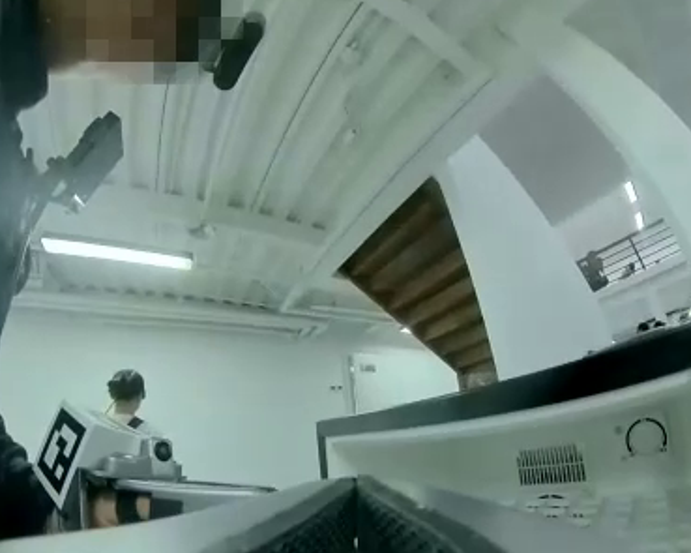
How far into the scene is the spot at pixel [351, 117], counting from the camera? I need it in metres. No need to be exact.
1.7 metres
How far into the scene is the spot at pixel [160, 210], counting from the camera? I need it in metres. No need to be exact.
1.9 metres
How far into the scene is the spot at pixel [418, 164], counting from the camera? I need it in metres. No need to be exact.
1.8 metres
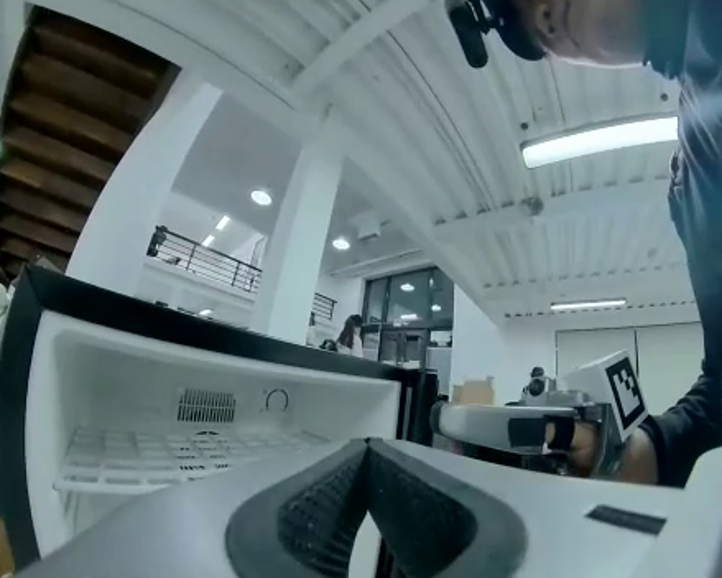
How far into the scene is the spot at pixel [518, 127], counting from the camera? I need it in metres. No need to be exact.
1.4 metres
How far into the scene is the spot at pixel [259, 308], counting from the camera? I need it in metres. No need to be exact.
1.2 metres
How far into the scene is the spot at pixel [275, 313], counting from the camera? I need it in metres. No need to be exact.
1.1 metres
